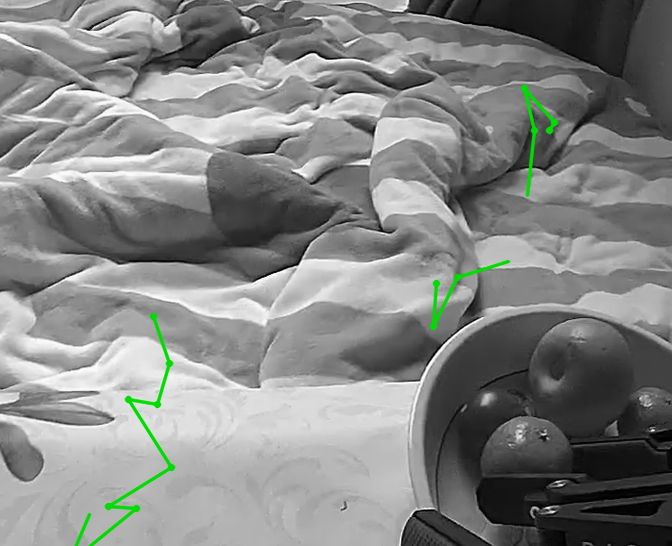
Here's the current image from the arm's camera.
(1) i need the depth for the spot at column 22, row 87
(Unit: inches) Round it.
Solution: 29 inches
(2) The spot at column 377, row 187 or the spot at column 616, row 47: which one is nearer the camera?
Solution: the spot at column 377, row 187
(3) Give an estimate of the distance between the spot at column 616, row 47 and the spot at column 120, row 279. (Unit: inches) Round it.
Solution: 46 inches
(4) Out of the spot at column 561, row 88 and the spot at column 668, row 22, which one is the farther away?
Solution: the spot at column 668, row 22
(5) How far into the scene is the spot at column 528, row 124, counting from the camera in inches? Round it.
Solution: 36 inches
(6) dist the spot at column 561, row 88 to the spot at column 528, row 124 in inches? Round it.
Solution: 6 inches
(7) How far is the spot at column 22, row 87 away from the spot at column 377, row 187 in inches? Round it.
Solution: 16 inches
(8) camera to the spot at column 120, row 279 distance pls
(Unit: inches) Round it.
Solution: 24 inches
